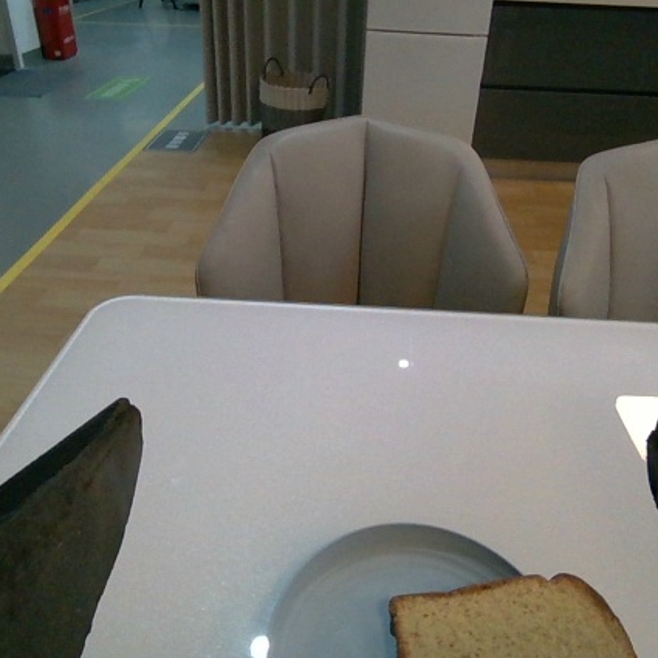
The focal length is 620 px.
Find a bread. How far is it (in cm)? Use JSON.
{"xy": [530, 615], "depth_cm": 39.4}
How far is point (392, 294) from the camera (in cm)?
93.9
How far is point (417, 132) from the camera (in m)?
0.885
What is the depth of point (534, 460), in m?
0.581
